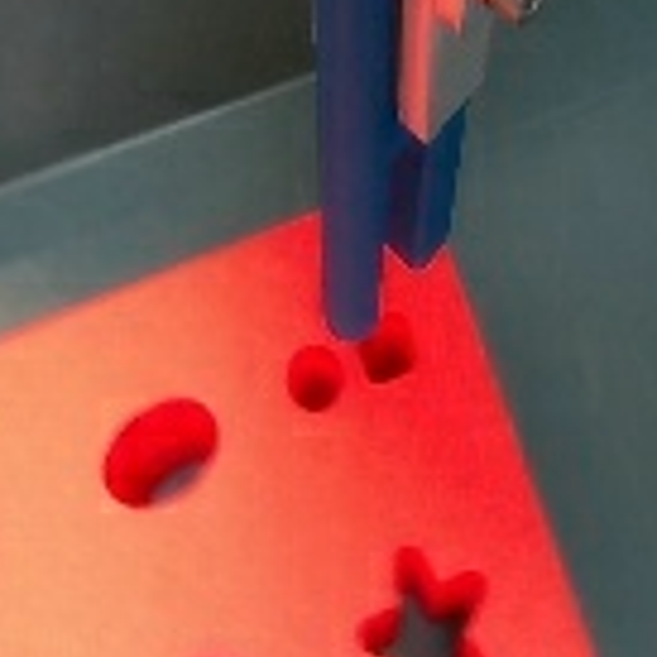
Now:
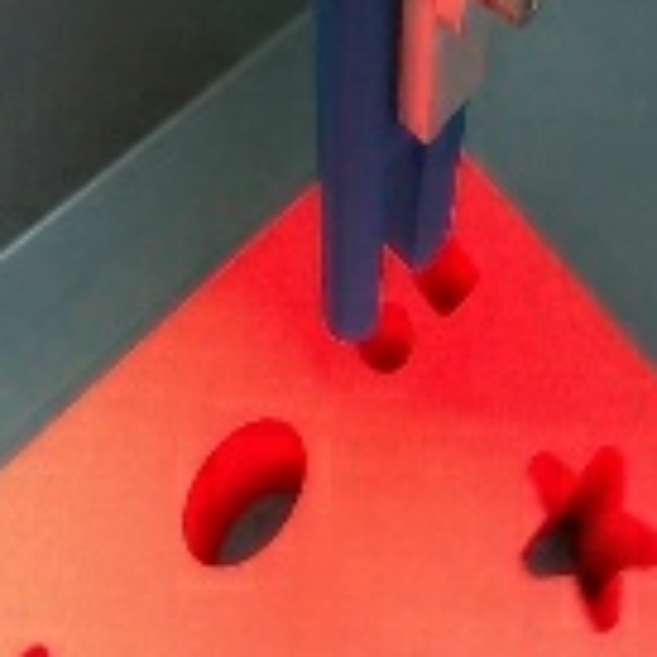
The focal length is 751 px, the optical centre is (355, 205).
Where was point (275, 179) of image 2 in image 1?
[306, 191]
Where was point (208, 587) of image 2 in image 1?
[107, 514]
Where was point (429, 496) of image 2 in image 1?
[305, 533]
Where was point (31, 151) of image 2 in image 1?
[108, 87]
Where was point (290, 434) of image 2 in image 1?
[212, 424]
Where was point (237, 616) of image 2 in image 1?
[121, 549]
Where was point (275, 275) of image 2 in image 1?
[246, 282]
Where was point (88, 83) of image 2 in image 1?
[166, 48]
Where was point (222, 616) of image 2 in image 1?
[111, 543]
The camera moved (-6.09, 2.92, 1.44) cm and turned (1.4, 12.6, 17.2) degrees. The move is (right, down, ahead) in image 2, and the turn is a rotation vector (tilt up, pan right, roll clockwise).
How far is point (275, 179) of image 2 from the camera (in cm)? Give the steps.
Same point in image 1: (306, 191)
Lens distortion: small
With the camera's turn undone = (306, 191) rotated by (-1.4, -12.6, -17.2) degrees = (138, 250)
Disparity in x = 138 − 275 = -137 px
Pixels from centre = 138 − 355 = -217 px
Depth = (focal length × move right − pixels from centre × move ahead) / disparity = (751 × (-6.09) − (-217) × 1.44) / (-137) = (-4573.59 − (-312.48)) / (-137) = -4261.11 / (-137) = 31.1 cm
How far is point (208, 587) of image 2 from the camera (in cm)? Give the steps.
Same point in image 1: (107, 514)
Lens distortion: small, but non-square pixels can throw off triangulation
Depth ≈ 19.6 cm
